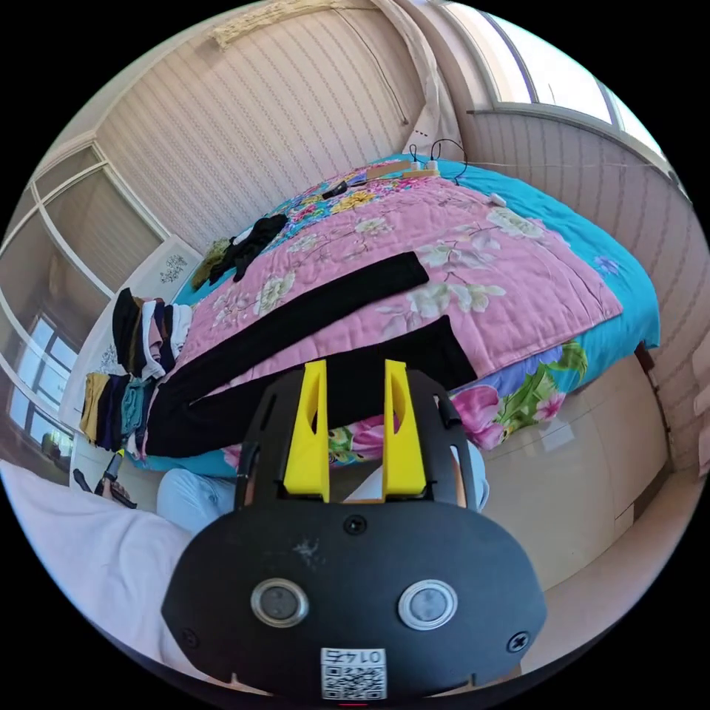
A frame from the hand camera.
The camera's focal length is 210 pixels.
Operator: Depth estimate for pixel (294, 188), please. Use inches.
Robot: About 51.3 in from the camera.
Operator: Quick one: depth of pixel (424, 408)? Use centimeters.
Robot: Roughly 8.4 cm from the viewpoint.
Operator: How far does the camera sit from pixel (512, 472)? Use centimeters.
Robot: The depth is 52.4 cm.
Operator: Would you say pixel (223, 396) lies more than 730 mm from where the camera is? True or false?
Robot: false
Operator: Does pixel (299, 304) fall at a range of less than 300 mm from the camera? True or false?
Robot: false
